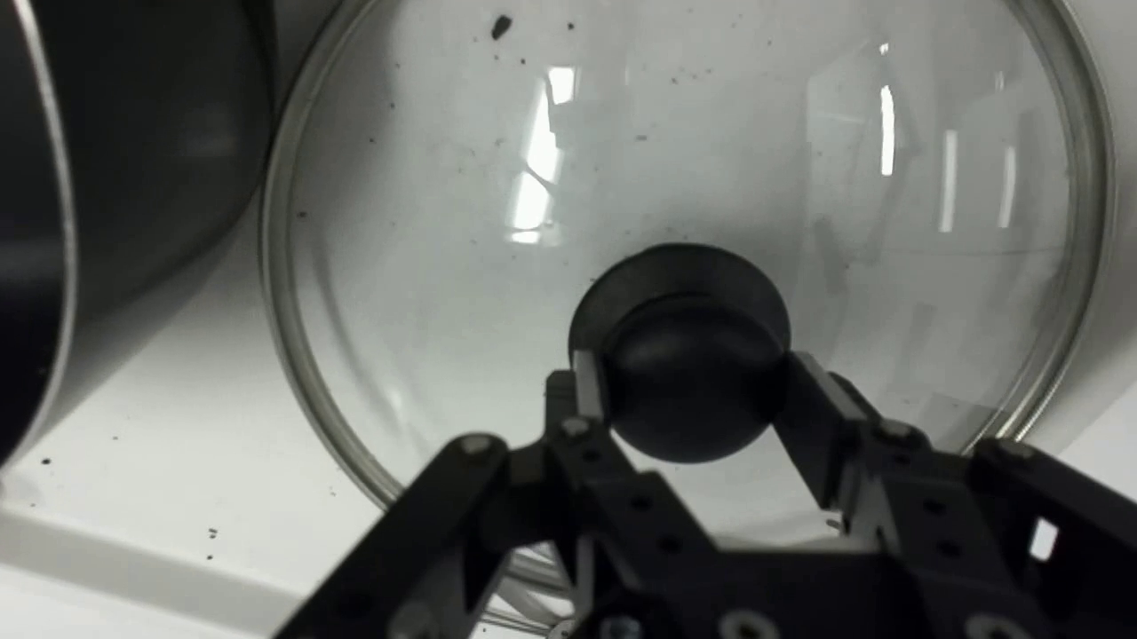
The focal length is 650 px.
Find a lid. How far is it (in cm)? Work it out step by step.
Pixel: (854, 140)
Edge pixels: (264, 251), (1101, 251)
Size in the image = 1101 − 264 = 837 px
True size ≈ 26.3 cm
Distance = focal length × true size ÷ size in the image = 650 × 26.3 ÷ 837 = 20.4 cm
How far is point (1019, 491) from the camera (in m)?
0.112
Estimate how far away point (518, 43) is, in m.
0.186
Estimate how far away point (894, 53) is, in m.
0.180
